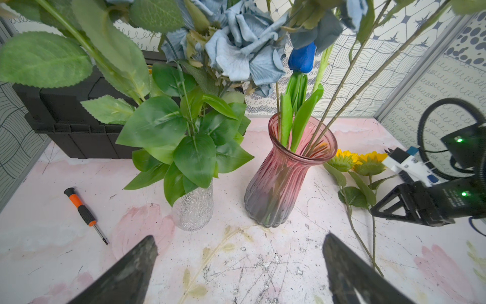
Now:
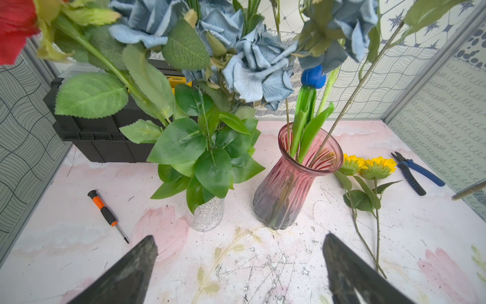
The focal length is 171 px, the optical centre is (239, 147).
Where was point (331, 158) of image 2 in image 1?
[324, 147]
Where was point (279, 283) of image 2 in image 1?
[271, 284]
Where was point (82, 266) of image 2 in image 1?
[53, 271]
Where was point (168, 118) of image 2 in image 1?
[143, 97]
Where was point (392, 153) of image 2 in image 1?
[386, 149]
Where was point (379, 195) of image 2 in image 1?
[374, 191]
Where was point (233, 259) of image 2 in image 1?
[222, 260]
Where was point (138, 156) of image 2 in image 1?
[121, 152]
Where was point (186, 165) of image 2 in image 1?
[165, 151]
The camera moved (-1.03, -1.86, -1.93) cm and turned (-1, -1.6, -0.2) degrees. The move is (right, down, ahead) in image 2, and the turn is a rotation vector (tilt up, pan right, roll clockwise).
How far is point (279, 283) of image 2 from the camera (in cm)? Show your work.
Same point in image 1: (271, 284)
Lens distortion: small, but non-square pixels can throw off triangulation
Estimated depth ≈ 32.3 cm
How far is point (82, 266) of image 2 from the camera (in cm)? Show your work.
Same point in image 1: (53, 271)
Lens distortion: small, but non-square pixels can throw off triangulation
Estimated depth ≈ 29.9 cm
